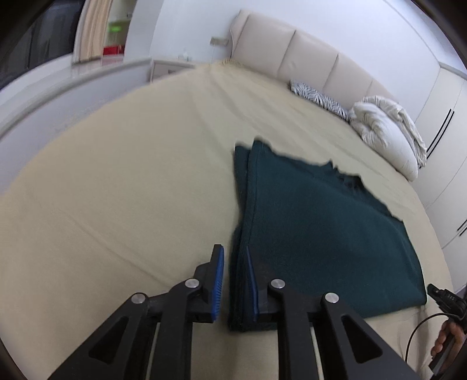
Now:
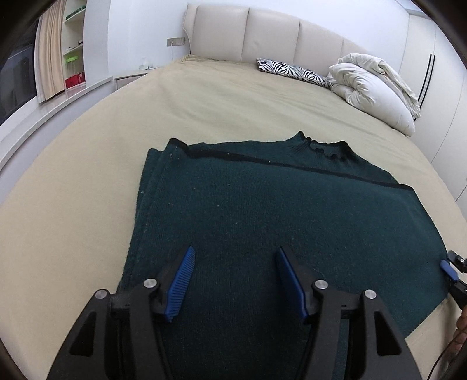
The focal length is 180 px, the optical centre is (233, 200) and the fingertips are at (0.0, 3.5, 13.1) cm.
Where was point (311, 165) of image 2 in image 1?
[336, 187]
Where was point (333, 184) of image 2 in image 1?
[350, 203]
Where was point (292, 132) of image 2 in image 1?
[323, 159]
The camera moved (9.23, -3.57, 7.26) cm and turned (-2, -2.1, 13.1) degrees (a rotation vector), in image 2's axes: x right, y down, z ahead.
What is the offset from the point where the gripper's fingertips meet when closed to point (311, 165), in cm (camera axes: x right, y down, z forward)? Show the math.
Match in image 1: (336, 187)
Lens distortion: too large to triangulate
Depth by eye ≈ 22.4 cm
Right of the camera ≈ 10.6 cm
Down from the camera ≈ -4.7 cm
From the fingertips = (right, down, depth) - fingertips = (10.6, -4.7, 22.4) - (0.0, 3.5, 13.1) = (10.6, -8.2, 9.3) cm
Is that point where the fingertips would close? no
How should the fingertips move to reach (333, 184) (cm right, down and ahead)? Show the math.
Match in image 1: (350, 203)
Lens distortion: too large to triangulate
Depth by eye ≈ 18.9 cm
Right of the camera ≈ 11.9 cm
Down from the camera ≈ -1.9 cm
From the fingertips = (right, down, depth) - fingertips = (11.9, -1.9, 18.9) - (0.0, 3.5, 13.1) = (11.9, -5.4, 5.8) cm
Is that point where the fingertips would close? no
